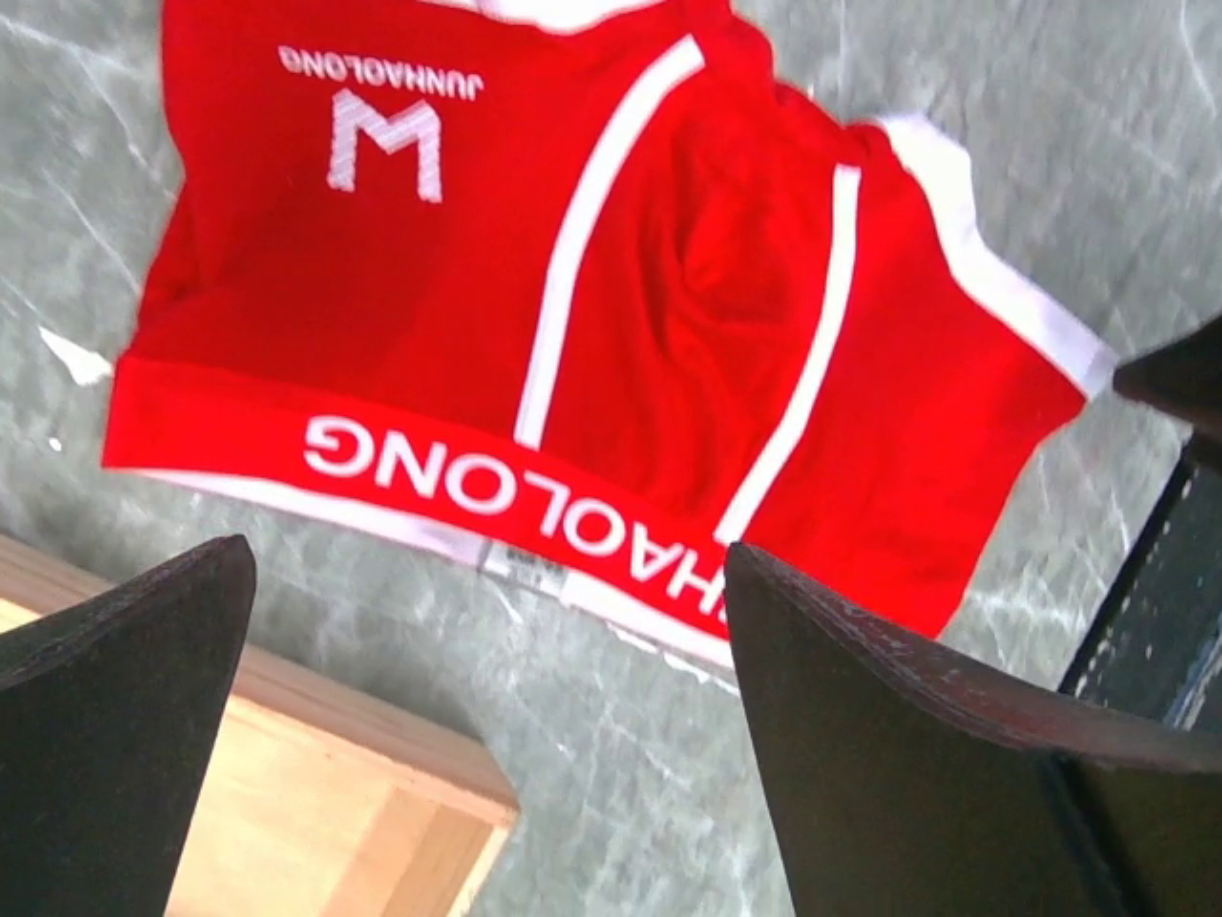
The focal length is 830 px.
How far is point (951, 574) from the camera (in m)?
0.344
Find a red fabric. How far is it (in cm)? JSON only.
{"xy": [338, 304], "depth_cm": 26.2}
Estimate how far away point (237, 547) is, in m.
0.143
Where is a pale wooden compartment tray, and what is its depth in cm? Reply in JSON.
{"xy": [356, 812], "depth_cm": 28.8}
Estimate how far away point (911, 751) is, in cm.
7.8
